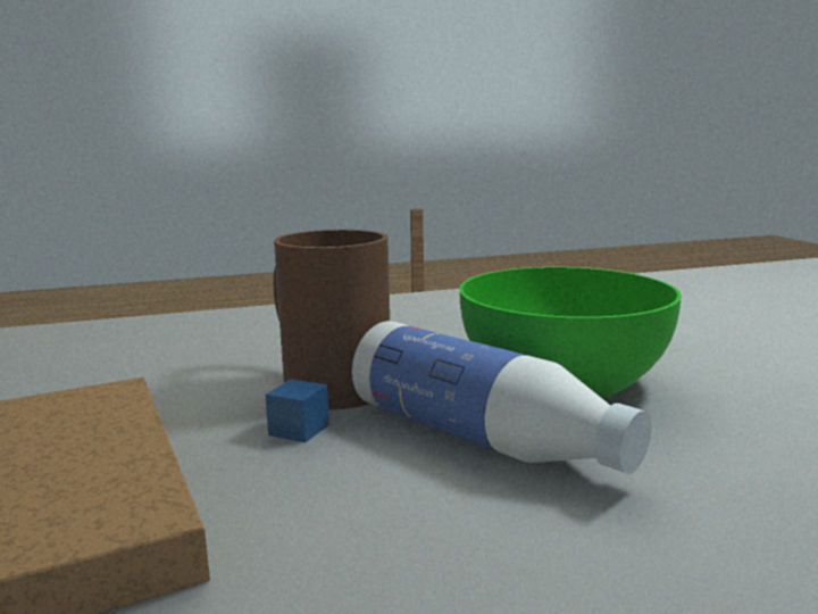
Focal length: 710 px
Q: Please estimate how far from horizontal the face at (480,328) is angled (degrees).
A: 82 deg
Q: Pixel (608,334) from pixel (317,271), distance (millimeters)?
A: 170 mm
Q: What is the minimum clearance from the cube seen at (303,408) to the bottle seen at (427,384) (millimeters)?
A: 20 mm
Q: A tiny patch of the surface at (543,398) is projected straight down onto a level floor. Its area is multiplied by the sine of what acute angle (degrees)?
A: 41 deg
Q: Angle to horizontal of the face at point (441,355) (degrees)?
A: 32 deg
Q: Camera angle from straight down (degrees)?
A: 75 deg
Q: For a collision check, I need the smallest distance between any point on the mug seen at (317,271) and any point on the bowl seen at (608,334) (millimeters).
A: 45 mm
